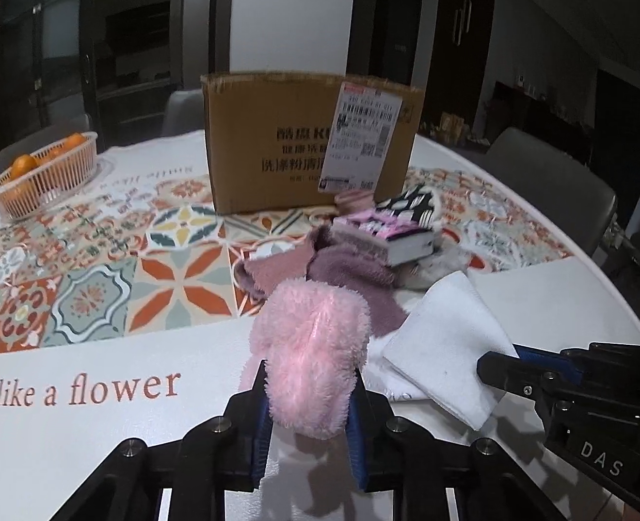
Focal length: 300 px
The fluffy pink cloth at (312, 347) sits 9 centimeters from the camera.
Relative to the camera, the cardboard box at (307, 148) sits at a depth of 30 centimeters.
Looking through the camera, the patterned runner at (84, 274) is about 23 centimeters away.
Relative to the camera, pixel (345, 469) sits at a depth of 13 centimeters.
The photo places pixel (186, 274) at a depth of 24 centimeters.
The estimated depth of pixel (63, 280) from the camera is 22 centimeters.
The photo places pixel (427, 334) at a depth of 16 centimeters.
